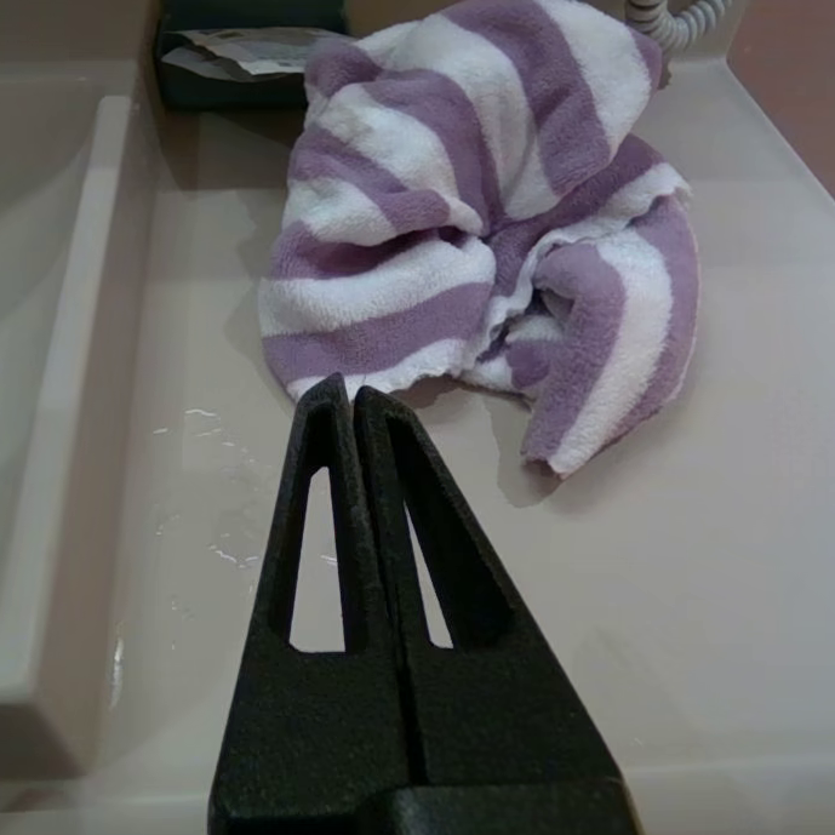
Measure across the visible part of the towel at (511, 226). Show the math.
True span ≈ 16.6 cm
Edge pixels: (287, 181), (697, 265)
Span in pixels = sqrt((697 - 287)^2 + (265 - 181)^2) = 419 px
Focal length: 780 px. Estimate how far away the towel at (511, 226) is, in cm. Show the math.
Distance = focal length * true span / span in pixels = 780 * 16.6 / 419 = 30.9 cm
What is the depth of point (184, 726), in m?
0.242
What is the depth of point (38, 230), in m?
0.398
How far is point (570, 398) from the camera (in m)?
0.278
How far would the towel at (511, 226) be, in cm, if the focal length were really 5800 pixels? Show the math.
Distance = focal length * true span / span in pixels = 5800 * 16.6 / 419 = 229.8 cm
